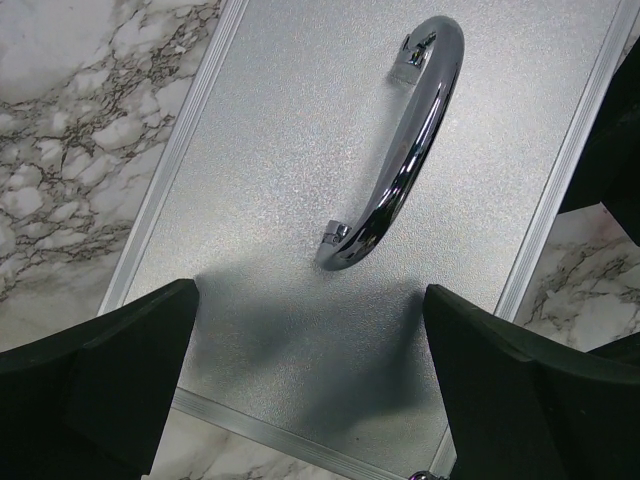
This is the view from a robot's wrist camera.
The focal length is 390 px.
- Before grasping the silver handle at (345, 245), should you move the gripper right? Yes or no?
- Yes
